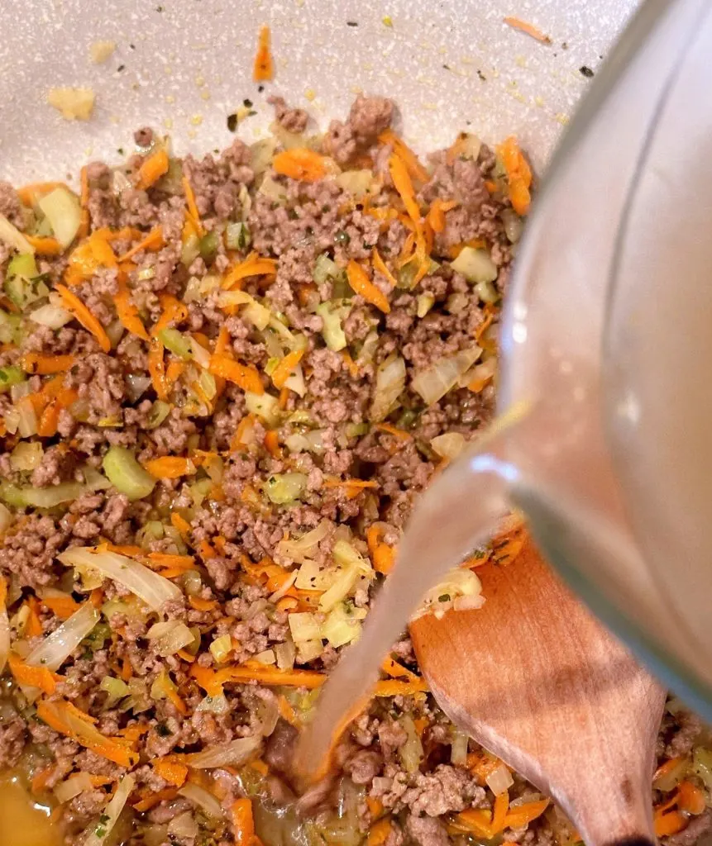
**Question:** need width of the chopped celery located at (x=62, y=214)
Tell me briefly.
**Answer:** Roughly 0.010 m.

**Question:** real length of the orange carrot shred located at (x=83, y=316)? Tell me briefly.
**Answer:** About 0.023 m.

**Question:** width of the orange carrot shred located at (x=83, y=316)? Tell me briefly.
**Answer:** 0.004 m or so.

